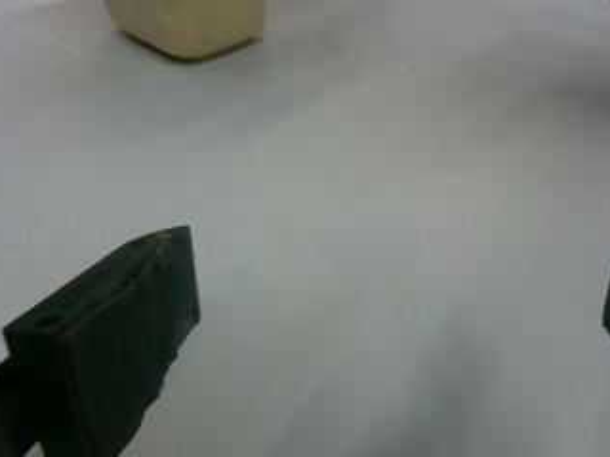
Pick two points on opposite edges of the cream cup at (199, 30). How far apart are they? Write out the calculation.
Physical span ≈ 8.6 cm
Endpoints: (124, 30), (262, 30)
Span in the image = 262 - 124 = 138 px
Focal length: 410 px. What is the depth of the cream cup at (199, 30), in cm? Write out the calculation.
Distance from the camera = focal length × physical span / span in the image = 410 × 8.6 / 138 = 25.6 cm
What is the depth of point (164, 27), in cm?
24.2
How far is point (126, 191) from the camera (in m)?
0.18
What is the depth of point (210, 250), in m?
0.17
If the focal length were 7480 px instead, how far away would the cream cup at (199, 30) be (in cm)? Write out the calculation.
Distance from the camera = focal length × physical span / span in the image = 7480 × 8.6 / 138 = 466.1 cm
